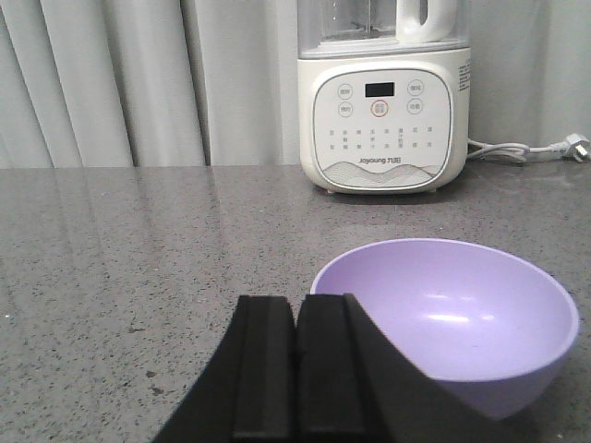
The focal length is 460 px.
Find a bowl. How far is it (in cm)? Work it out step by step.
Position in the image: (487, 325)
Edges: (370, 244), (557, 373)
Span in pixels = √((557 - 370)² + (373 - 244)²) = 227 px
Physical span ≈ 13.0 cm
Distance = focal length × physical span / span in pixels = 460 × 13.0 / 227 = 26.3 cm
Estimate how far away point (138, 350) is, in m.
0.310
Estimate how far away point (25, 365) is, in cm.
30.4
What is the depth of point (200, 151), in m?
0.747
